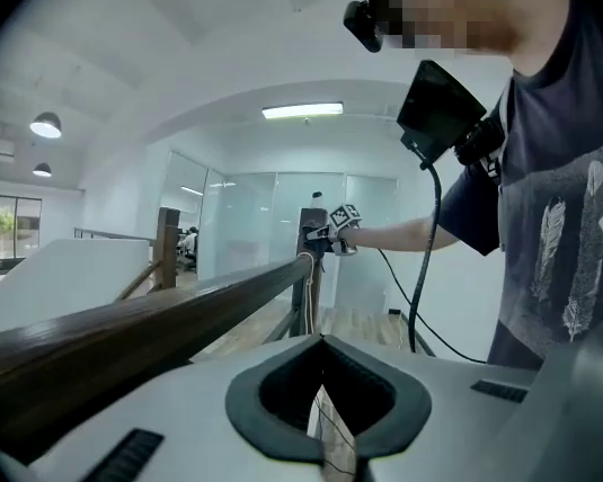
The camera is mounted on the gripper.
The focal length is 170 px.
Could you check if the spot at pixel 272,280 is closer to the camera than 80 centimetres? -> yes
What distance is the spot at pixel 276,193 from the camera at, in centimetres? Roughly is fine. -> 302 centimetres
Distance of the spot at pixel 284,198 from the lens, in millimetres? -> 2979 millimetres
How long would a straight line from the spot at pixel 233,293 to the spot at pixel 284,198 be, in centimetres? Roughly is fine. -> 285 centimetres
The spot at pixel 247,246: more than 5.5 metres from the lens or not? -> no
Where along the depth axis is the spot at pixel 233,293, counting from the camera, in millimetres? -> 258 millimetres
